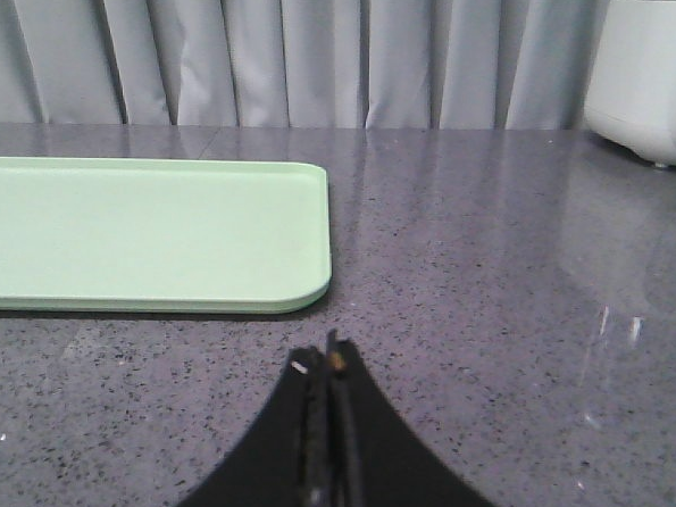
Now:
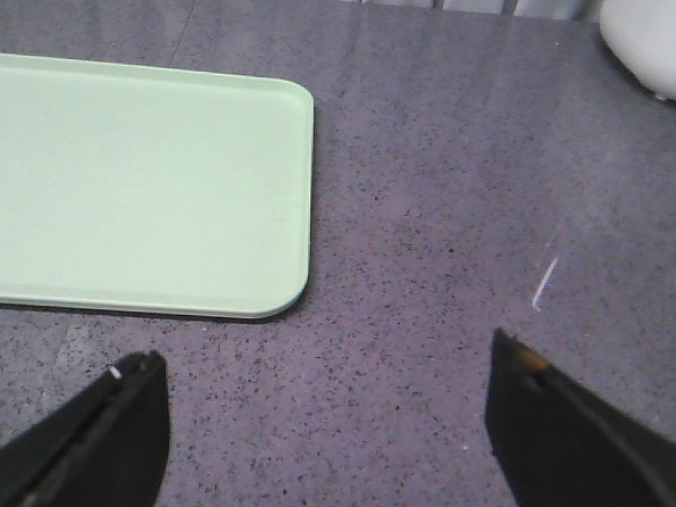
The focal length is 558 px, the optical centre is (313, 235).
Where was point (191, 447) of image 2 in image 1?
[208, 417]
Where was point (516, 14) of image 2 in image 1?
[507, 128]
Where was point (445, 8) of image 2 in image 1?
[442, 128]
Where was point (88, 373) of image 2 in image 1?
[96, 362]
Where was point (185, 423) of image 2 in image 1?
[202, 398]
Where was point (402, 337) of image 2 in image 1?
[438, 326]
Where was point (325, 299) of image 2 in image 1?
[351, 302]
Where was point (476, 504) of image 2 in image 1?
[554, 460]
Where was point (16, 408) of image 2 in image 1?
[14, 391]
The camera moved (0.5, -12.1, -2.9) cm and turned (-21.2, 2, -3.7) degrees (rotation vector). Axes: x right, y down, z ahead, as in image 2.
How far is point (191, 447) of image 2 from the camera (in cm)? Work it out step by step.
In image 1: (208, 417)
Lens distortion: small
With the camera's turn undone = (208, 417) rotated by (21.2, -2, 3.7) degrees = (188, 198)
Disparity in y = 198 − 447 = -249 px
Pixels from centre = 198 − 235 = -37 px
Depth = (focal length × move down − pixels from centre × move ahead) / disparity = (558 × (-12.1) − (-37) × (-2.9)) / (-249) = (-6751.8 − 107.3) / (-249) = -6859.1 / (-249) = 27.5 cm
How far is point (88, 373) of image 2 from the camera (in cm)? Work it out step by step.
In image 1: (96, 362)
Lens distortion: small
With the camera's turn undone = (96, 362) rotated by (21.2, -2, 3.7) degrees = (74, 138)
Disparity in y = 138 − 373 = -235 px
Pixels from centre = 138 − 235 = -97 px
Depth = (focal length × move down − pixels from centre × move ahead) / disparity = (558 × (-12.1) − (-97) × (-2.9)) / (-235) = (-6751.8 − 281.3) / (-235) = -7033.1 / (-235) = 29.9 cm
